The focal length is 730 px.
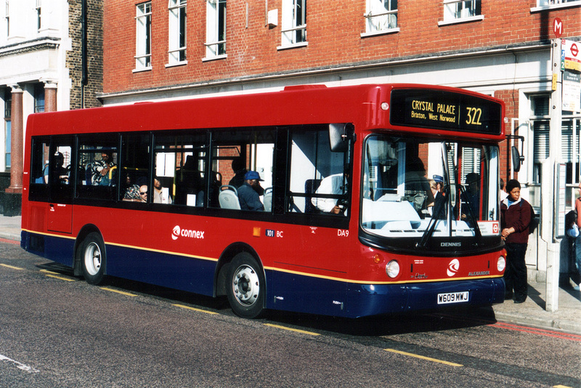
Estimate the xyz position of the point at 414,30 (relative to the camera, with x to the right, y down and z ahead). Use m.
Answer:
(2.64, -3.49, 15.52)

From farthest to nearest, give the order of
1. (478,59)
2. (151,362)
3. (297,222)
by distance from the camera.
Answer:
(478,59) → (297,222) → (151,362)

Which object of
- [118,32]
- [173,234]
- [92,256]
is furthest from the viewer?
[118,32]

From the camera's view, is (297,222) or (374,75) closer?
(297,222)

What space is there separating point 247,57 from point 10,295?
36.7 ft

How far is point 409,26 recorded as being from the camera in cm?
1562

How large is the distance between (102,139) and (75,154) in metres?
0.87

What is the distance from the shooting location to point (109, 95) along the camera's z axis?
25.6m

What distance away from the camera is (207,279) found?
9.57 metres

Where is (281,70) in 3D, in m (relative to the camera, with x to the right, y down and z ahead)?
(-0.23, -3.18, 18.81)

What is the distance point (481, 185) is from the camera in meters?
8.55

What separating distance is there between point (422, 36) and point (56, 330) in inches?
405

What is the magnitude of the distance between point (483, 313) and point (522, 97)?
5.26 m

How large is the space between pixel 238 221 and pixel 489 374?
3770 millimetres

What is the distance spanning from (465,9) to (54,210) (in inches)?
351

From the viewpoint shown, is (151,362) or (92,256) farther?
(92,256)

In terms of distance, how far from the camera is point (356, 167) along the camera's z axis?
762 centimetres

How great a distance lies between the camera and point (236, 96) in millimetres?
9562

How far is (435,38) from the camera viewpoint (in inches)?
596

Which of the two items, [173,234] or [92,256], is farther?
[92,256]

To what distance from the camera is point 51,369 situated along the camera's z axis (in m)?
6.41

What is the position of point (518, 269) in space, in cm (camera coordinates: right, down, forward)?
(339, 112, 1080)

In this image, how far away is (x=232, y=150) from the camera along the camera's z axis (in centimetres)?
927
